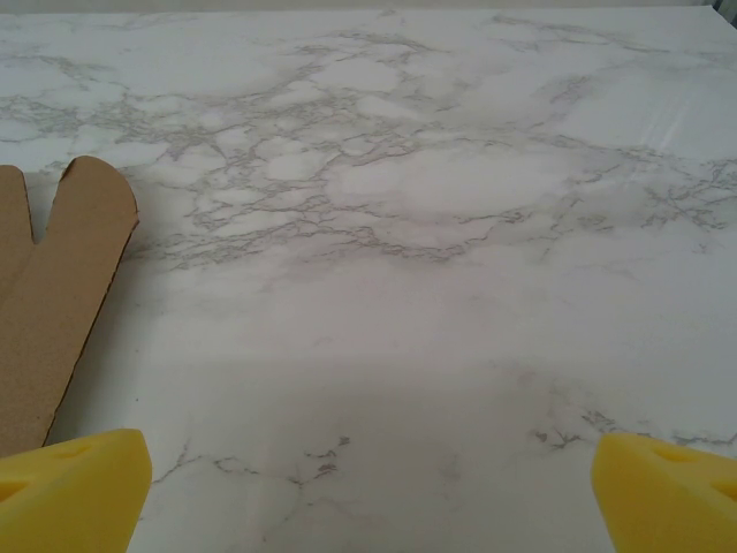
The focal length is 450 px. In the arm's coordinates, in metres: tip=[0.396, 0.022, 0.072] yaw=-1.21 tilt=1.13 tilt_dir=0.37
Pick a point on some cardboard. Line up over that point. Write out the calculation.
Cardboard: at (54, 281)
Going straight down, the gripper lands at: (375, 521)
Gap right in the image ≈ -0.128 m
Gap up in the image ≈ 0.081 m
Image right, in the arm's axes = (cos(yaw), sin(yaw)) = (cos(-1.21), sin(-1.21)) = (0.353, -0.936)
Image up, in the arm's axes = (-sin(yaw), cos(yaw)) = (0.936, 0.353)
Move = gap right × image right + gap up × image up = -0.128 × (0.353, -0.936) + 0.081 × (0.936, 0.353) = (0.031, 0.148) m
New position = tip + move = (0.396, 0.022) + (0.031, 0.148) = (0.427, 0.170) m
Distance to move = √(0.031² + 0.148²) = 0.151 m
Lined up to begin with (within 0.02 m)? 0.151 ≥ 0.02, so no
